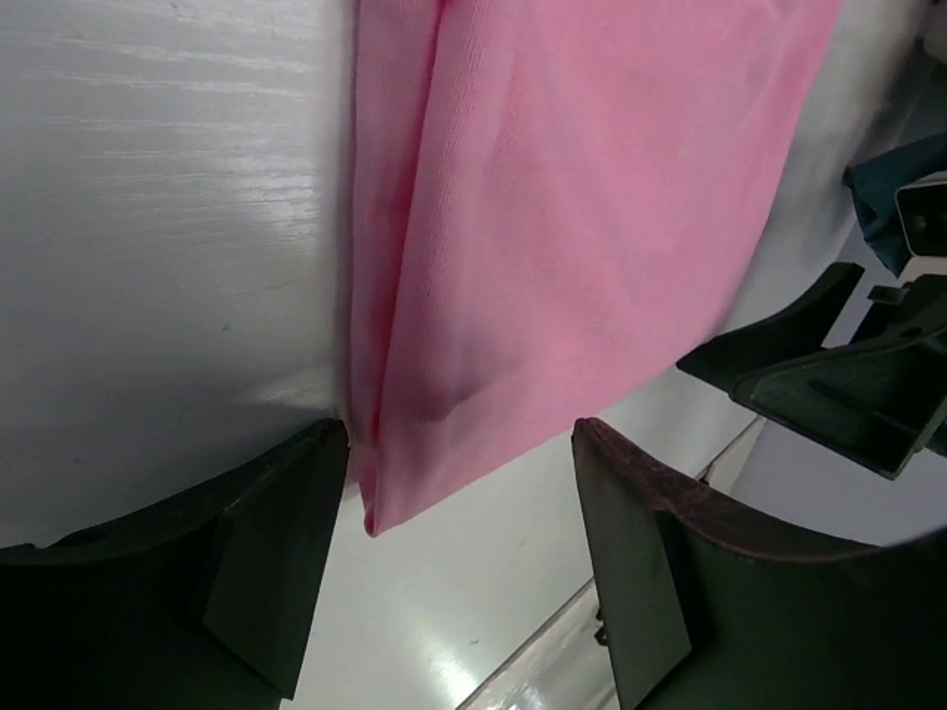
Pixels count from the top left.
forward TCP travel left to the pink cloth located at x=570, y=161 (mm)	48
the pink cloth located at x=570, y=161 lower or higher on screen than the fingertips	higher
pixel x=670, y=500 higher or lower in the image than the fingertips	lower
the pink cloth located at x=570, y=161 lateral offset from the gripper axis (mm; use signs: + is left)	-29
